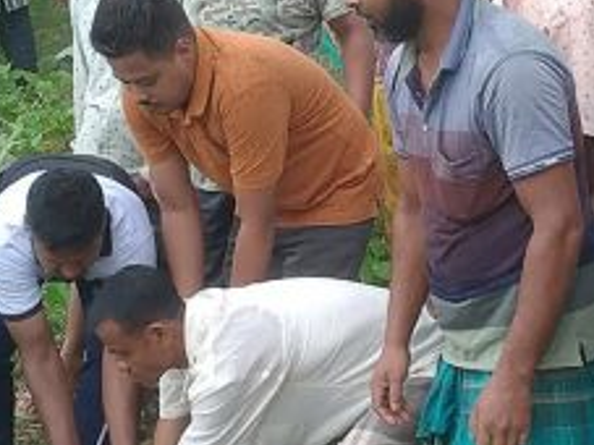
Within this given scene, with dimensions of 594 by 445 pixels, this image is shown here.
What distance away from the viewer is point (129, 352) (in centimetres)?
462

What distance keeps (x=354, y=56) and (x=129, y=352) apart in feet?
5.56

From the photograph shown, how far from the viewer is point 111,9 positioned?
4.74 metres

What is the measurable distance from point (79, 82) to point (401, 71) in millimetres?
2722

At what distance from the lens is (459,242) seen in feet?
13.2

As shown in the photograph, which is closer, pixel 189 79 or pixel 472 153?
pixel 472 153

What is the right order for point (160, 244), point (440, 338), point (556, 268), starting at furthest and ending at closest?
1. point (160, 244)
2. point (440, 338)
3. point (556, 268)

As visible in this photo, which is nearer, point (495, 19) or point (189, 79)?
point (495, 19)

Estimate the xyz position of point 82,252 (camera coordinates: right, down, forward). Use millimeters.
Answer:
(-596, 84, 5123)

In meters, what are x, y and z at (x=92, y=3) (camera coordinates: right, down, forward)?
(-0.72, -0.77, 6.48)

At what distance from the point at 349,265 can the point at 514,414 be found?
5.06ft

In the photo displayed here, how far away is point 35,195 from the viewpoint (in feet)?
16.5

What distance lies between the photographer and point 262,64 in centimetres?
500

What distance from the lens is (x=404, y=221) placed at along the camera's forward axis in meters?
4.29

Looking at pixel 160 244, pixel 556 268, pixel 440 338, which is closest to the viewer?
pixel 556 268

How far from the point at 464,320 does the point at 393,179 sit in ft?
6.38

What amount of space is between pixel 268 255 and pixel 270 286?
13.1 inches

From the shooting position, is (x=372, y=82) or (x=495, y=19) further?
(x=372, y=82)

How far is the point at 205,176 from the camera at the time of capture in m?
5.40

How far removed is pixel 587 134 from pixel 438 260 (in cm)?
77

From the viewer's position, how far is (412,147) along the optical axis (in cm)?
405

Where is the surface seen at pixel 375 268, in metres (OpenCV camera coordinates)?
(0.30, 0.17, 6.95)

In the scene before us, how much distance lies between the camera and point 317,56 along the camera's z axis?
6224 millimetres
